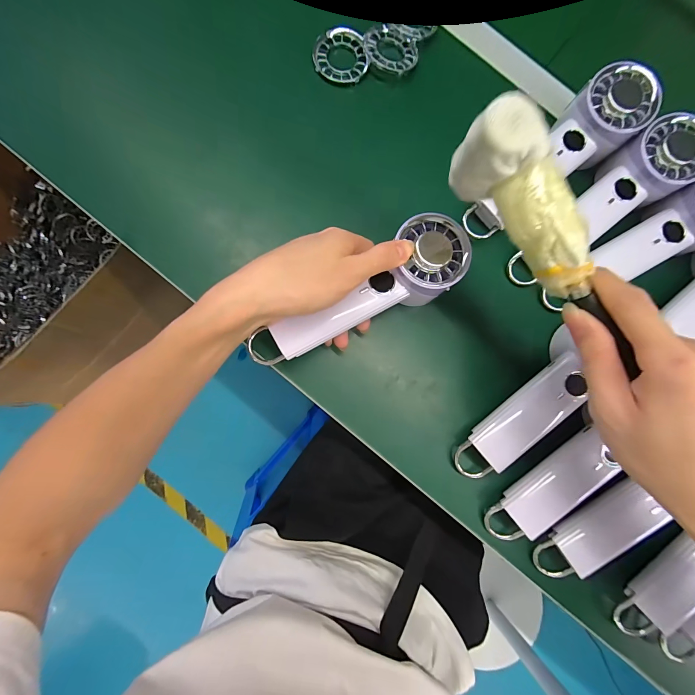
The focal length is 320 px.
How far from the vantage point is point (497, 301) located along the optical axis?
0.316 m

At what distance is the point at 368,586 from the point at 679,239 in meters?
0.457

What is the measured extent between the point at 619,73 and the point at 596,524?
1.271ft

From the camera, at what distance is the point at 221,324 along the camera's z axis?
0.205 m

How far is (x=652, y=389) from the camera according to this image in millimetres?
170

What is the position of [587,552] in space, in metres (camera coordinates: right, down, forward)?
(0.203, 0.173, 0.275)

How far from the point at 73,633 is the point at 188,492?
36.9cm

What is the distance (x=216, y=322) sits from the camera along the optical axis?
0.205 meters

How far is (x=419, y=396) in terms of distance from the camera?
0.323 m

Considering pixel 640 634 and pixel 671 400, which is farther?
pixel 640 634

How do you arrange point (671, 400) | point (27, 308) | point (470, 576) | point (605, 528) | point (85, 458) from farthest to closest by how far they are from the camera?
point (27, 308)
point (470, 576)
point (605, 528)
point (85, 458)
point (671, 400)

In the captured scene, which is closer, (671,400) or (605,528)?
(671,400)

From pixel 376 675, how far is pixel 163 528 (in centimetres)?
89.7

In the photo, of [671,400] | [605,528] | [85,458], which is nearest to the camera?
[671,400]

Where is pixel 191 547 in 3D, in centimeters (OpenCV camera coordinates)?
(-46.0, 59.0, 95.9)

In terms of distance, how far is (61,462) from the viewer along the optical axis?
0.666 ft

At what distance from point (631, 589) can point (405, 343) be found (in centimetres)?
29.7

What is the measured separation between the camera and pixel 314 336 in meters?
0.267

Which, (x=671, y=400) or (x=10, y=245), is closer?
(x=671, y=400)

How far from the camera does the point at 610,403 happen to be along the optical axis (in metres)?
0.187

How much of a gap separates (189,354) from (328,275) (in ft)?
0.343

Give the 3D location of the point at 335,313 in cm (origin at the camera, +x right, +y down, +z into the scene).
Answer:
(-1.0, -2.8, 26.8)

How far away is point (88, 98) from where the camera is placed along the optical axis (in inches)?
17.21
